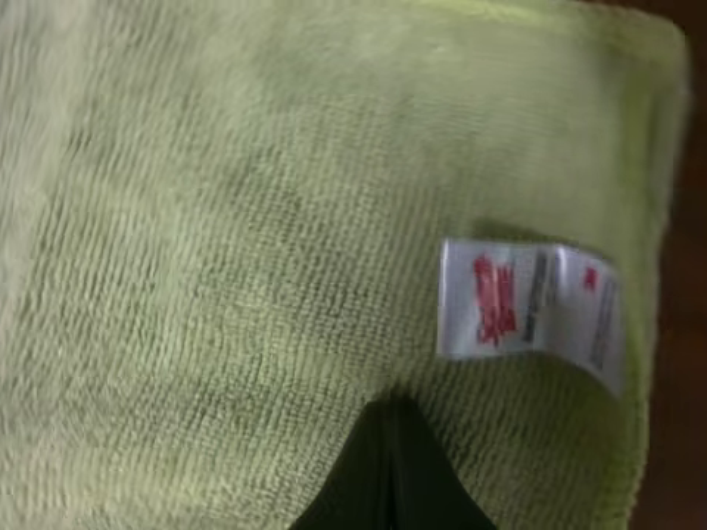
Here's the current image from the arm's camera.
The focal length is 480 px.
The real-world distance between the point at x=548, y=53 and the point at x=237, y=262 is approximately 8 centimeters.
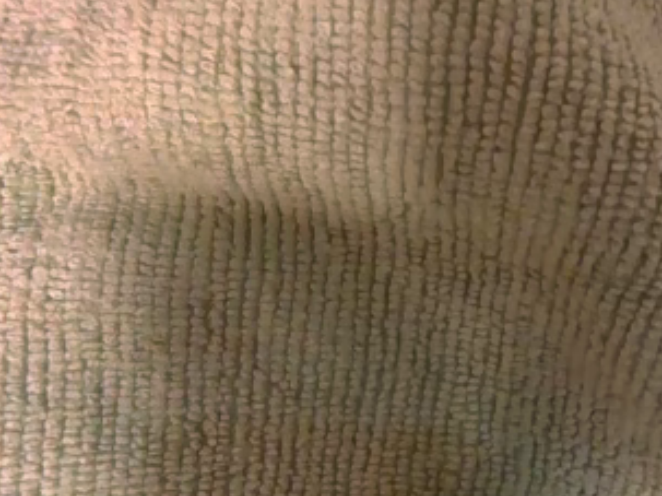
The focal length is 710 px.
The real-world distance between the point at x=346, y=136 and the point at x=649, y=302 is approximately 4 centimeters.
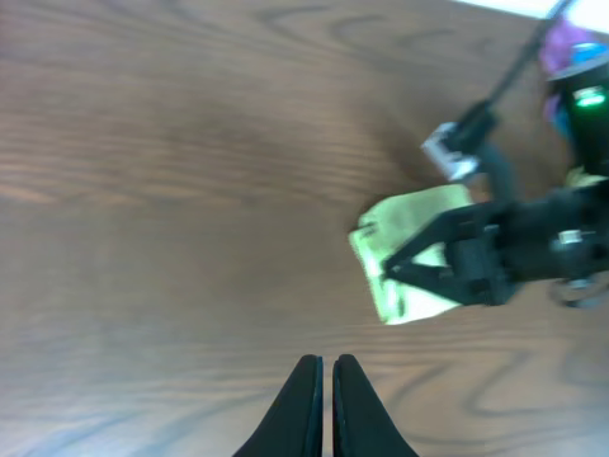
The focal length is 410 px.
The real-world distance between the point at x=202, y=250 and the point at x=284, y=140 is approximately 16 centimeters.
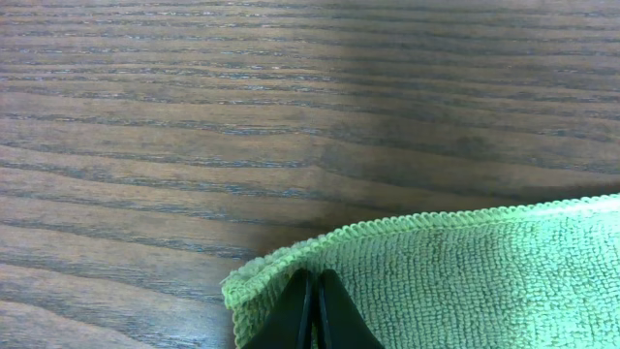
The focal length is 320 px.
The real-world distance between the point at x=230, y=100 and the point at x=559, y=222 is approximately 12 centimeters.
